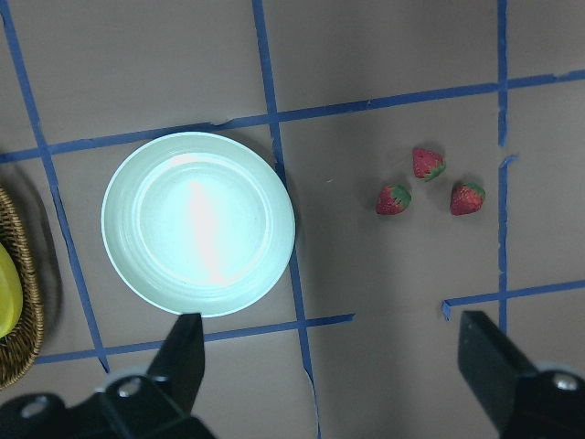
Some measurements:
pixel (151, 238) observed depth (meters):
0.458
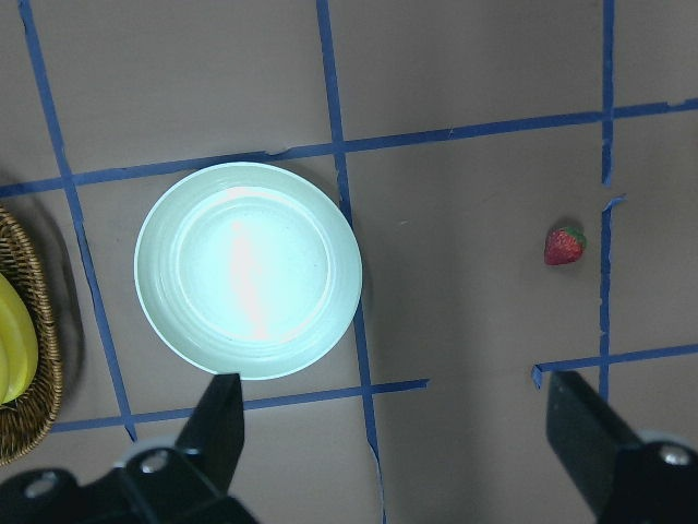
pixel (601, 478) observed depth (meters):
0.113
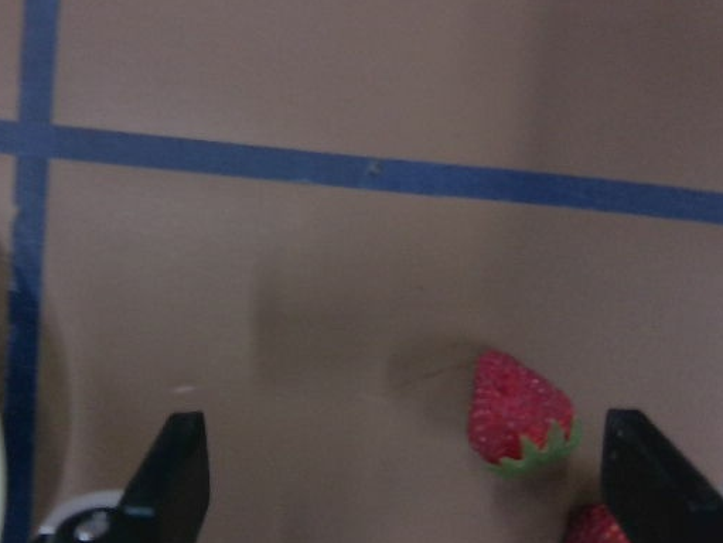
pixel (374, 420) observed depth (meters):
0.212
